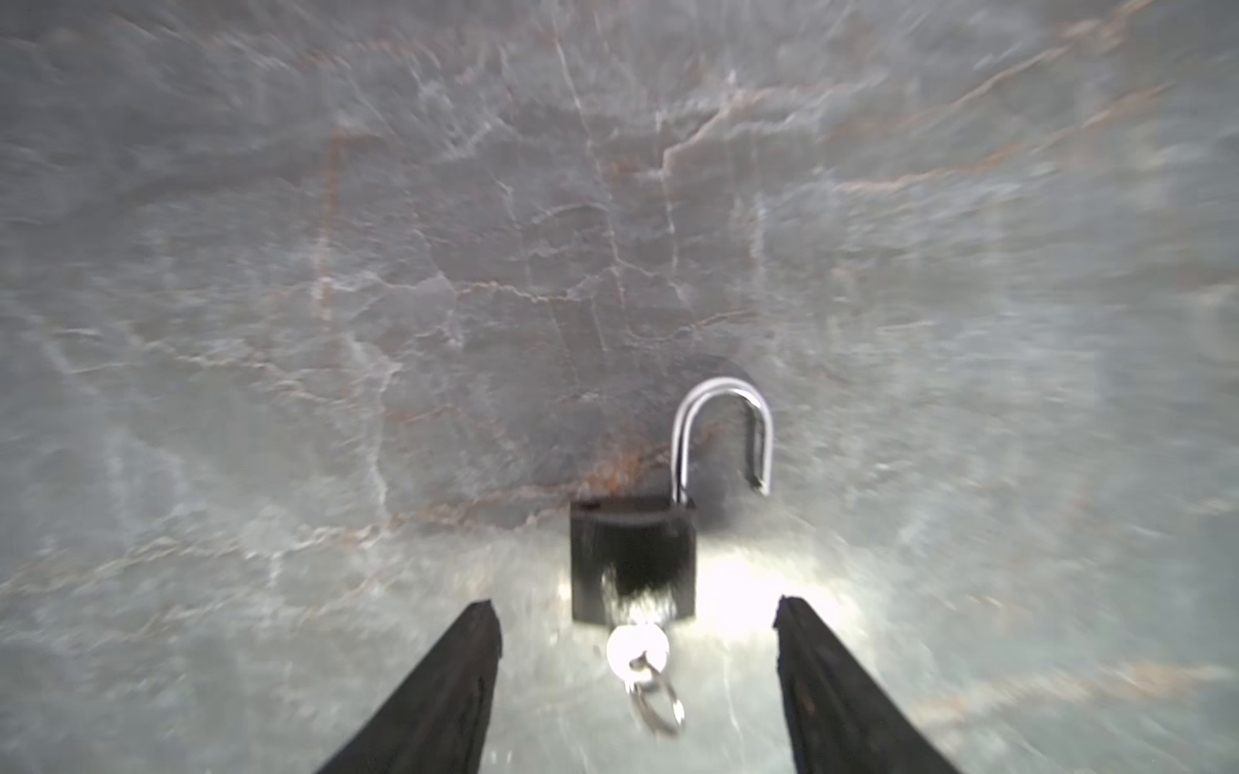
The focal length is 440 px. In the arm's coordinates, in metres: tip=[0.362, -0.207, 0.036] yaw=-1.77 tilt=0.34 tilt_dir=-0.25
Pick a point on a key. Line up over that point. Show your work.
Key: at (637, 647)
Spot straight below the gripper: (622, 592)
Error right in the picture ≈ 0.004 m
Error up in the picture ≈ -0.019 m
Picture right, in the arm's axes = (cos(yaw), sin(yaw)) = (cos(-1.77), sin(-1.77)) = (-0.198, -0.980)
Picture up, in the arm's axes = (-sin(yaw), cos(yaw)) = (0.980, -0.198)
Move = error right * picture right + error up * picture up = 0.004 * (-0.198, -0.980) + (-0.019) * (0.980, -0.198) = (-0.019, 0.000) m
New position = tip + move = (0.362, -0.207) + (-0.019, 0.000) = (0.343, -0.207) m
Length of the move = sqrt((-0.019)^2 + 0.000^2) = 0.019 m
Lined up already (within 0.02 m)? 0.019 < 0.02, so yes
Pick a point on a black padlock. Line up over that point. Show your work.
Black padlock: at (632, 563)
Spot straight below the gripper: (622, 592)
Error right in the picture ≈ 0.003 m
Error up in the picture ≈ 0.008 m
Picture right, in the arm's axes = (cos(yaw), sin(yaw)) = (cos(-1.77), sin(-1.77)) = (-0.198, -0.980)
Picture up, in the arm's axes = (-sin(yaw), cos(yaw)) = (0.980, -0.198)
Move = error right * picture right + error up * picture up = 0.003 * (-0.198, -0.980) + 0.008 * (0.980, -0.198) = (0.007, -0.005) m
New position = tip + move = (0.362, -0.207) + (0.007, -0.005) = (0.369, -0.212) m
Length of the move = sqrt(0.007^2 + (-0.005)^2) = 0.009 m
Lined up already (within 0.02 m)? 0.009 < 0.02, so yes
